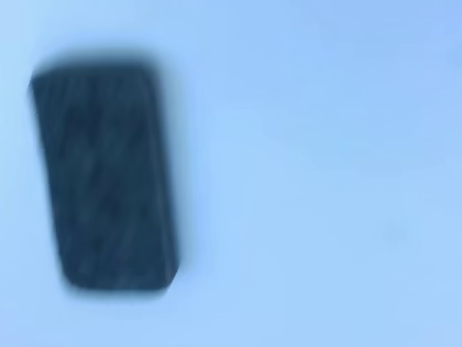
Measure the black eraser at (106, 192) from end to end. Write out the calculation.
Physical span: about 10.6 cm
Endpoints: (92, 63), (118, 290)
Span in pixels = sqrt((118 - 92)^2 + (290 - 63)^2) = 228 px
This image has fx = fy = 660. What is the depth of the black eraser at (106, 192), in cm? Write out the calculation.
Depth = focal length * physical span / span in pixels = 660 * 10.6 / 228 = 30.7 cm
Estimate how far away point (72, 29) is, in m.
0.29
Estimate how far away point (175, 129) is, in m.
0.30
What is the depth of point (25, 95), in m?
0.30
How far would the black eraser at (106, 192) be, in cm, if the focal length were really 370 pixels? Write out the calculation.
Depth = focal length * physical span / span in pixels = 370 * 10.6 / 228 = 17.2 cm
